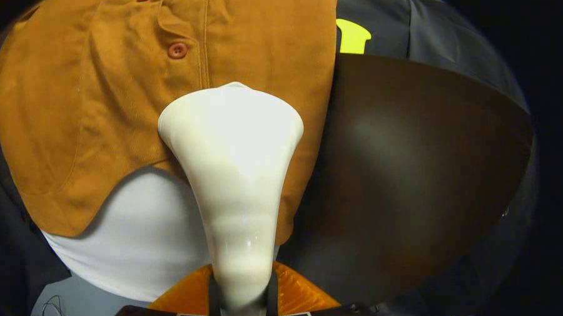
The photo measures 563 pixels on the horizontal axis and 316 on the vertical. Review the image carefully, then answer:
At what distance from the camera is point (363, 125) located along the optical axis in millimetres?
130

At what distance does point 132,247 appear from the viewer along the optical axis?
141 millimetres

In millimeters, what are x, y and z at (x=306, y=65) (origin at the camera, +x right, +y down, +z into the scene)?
(22, -84, 146)

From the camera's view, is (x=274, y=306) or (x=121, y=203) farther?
(x=121, y=203)

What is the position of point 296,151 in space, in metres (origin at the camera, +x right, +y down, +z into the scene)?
(0.013, -0.007, 0.173)

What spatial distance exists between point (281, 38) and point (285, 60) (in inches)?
0.88

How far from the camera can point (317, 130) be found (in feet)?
0.563

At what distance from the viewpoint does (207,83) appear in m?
0.132

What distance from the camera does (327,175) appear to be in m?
0.172

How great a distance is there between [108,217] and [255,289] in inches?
5.89

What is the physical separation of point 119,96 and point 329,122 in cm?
16.6

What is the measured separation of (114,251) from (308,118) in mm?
235

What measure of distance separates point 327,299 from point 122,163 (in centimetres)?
17.6

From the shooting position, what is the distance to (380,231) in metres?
0.111

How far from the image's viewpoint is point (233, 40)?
12.4 cm

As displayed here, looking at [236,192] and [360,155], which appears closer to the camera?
[236,192]

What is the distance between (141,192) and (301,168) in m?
0.142

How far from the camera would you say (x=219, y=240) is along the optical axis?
98mm

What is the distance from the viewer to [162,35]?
0.104 metres

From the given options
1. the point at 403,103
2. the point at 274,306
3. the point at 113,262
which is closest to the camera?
the point at 274,306

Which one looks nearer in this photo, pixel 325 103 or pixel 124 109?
pixel 124 109

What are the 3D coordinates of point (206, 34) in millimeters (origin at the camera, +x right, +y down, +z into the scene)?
(-48, -106, 115)

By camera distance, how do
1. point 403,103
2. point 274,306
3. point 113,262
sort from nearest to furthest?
1. point 274,306
2. point 403,103
3. point 113,262
